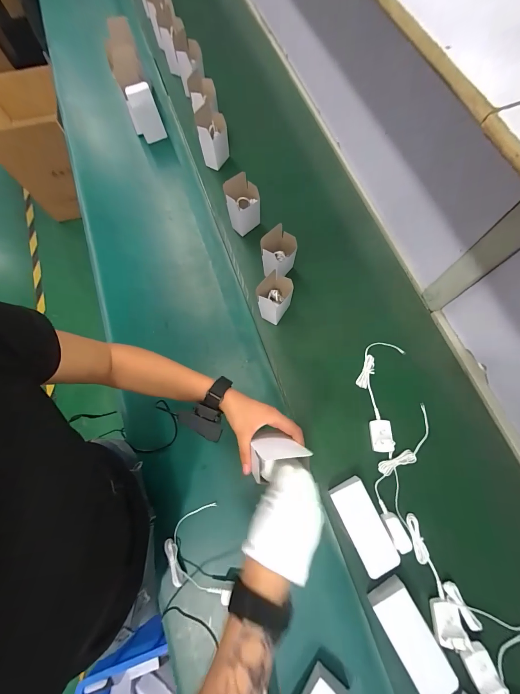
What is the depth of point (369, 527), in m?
0.501
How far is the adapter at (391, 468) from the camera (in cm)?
54.7
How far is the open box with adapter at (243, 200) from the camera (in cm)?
70.7
